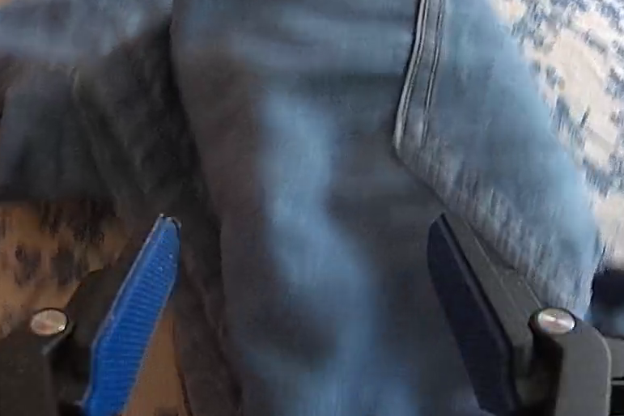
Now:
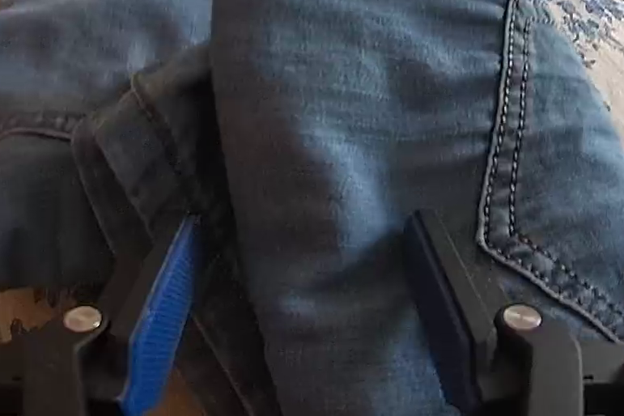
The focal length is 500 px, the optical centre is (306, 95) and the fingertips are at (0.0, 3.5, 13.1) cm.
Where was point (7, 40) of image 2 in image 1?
[28, 13]
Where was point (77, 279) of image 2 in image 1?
[78, 195]
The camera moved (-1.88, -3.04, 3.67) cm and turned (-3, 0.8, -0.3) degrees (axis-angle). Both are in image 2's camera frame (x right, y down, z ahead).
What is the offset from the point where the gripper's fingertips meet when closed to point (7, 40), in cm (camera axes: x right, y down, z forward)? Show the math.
Match in image 1: (28, 13)
Lens distortion: too large to triangulate
Estimated depth: about 17.8 cm
Right of the camera: about -12.3 cm
Down from the camera: about -2.2 cm
From the fingertips = (right, down, depth) - fingertips = (-12.3, -2.2, 17.8) - (0.0, 3.5, 13.1) = (-12.3, -5.7, 4.7) cm
Between the fingers? no
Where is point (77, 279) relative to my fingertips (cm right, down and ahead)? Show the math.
Match in image 1: (78, 195)
Lens distortion: too large to triangulate
Estimated depth: about 13.4 cm
Right of the camera: about -7.0 cm
Down from the camera: about 5.6 cm
From the fingertips = (right, down, depth) - fingertips = (-7.0, 5.6, 13.4) - (0.0, 3.5, 13.1) = (-7.0, 2.1, 0.3) cm
Between the fingers? no
